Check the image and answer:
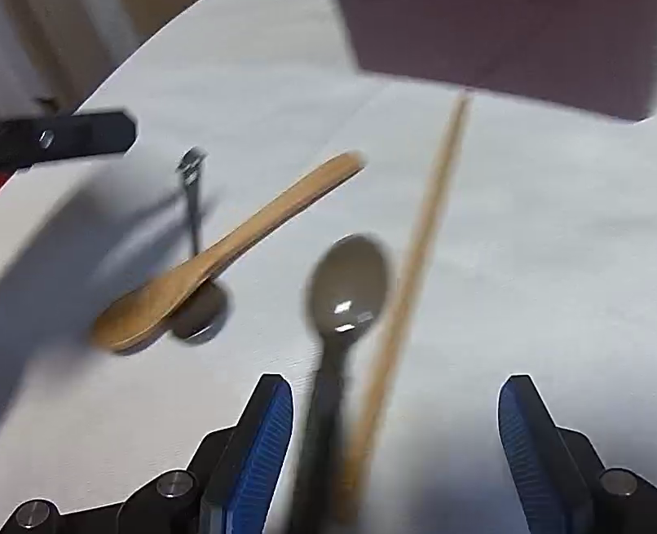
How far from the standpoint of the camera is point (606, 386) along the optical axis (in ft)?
0.449

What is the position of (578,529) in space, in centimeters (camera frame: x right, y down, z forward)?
(3.4, 3.8, 5.8)

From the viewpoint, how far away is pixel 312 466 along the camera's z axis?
153 mm

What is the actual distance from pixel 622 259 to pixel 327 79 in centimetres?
20.3

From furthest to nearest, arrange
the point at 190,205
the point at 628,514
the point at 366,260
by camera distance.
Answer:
1. the point at 190,205
2. the point at 366,260
3. the point at 628,514

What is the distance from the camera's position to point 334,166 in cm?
23.1

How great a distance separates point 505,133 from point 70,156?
0.190m

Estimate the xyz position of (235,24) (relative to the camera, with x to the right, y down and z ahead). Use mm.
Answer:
(-85, -206, 393)

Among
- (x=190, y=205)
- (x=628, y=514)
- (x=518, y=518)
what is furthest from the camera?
(x=190, y=205)

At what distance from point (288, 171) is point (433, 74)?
0.096m

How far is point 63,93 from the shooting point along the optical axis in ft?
2.323

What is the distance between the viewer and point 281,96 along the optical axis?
11.54 inches

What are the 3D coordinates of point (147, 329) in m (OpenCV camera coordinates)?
(-0.077, 0.026, 0.201)

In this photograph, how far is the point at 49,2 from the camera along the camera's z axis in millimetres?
559

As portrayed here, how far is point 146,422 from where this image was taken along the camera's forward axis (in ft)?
0.594

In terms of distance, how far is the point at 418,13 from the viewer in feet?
0.746

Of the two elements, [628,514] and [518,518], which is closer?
[628,514]

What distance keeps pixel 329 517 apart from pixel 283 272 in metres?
0.100

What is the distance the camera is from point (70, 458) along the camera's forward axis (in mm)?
181

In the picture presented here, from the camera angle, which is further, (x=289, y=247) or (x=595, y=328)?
(x=289, y=247)

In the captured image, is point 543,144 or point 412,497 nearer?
point 412,497

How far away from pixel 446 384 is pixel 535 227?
7.3cm

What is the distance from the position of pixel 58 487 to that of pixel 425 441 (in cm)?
15.2
